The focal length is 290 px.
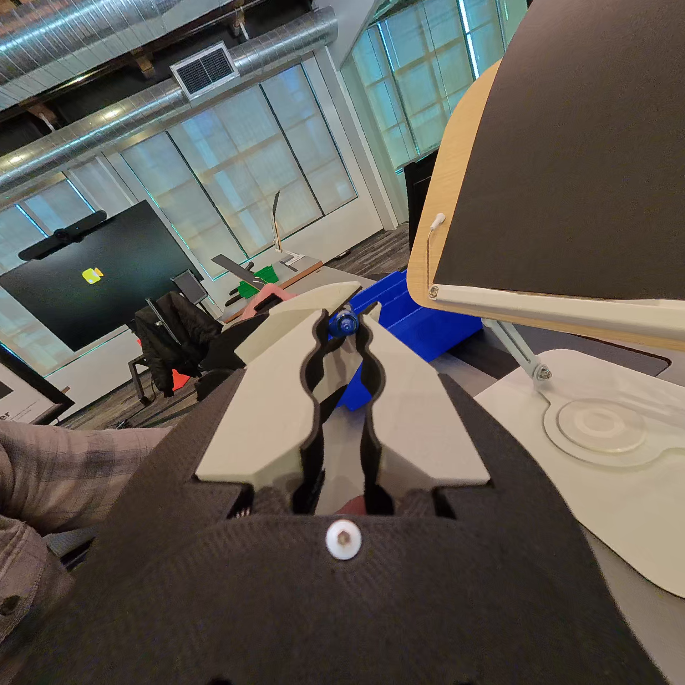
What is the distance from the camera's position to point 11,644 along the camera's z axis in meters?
0.23

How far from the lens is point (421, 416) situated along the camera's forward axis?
7.8 centimetres

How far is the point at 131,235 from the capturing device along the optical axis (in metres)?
3.10

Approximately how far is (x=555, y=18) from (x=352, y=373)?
13.12 inches

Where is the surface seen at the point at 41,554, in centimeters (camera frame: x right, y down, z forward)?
(-28.5, 20.1, 27.2)

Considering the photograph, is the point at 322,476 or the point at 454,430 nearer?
the point at 454,430

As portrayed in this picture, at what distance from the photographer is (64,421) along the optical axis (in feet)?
14.21

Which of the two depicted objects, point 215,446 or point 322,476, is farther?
point 322,476

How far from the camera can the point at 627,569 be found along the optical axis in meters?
0.20

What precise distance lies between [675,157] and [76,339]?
14.661 ft

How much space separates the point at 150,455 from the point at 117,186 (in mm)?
5339

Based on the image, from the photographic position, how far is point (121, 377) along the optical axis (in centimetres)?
437.2

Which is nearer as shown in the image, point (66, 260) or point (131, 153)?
point (66, 260)

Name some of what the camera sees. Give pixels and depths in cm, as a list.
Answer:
- blue plastic bin [415,318]: 43.7 cm

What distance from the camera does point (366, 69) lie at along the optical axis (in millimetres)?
4498

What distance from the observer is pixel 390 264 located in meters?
3.54

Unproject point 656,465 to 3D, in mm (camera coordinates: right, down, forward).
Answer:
(252, 99, 231)

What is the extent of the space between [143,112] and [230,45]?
4.861ft
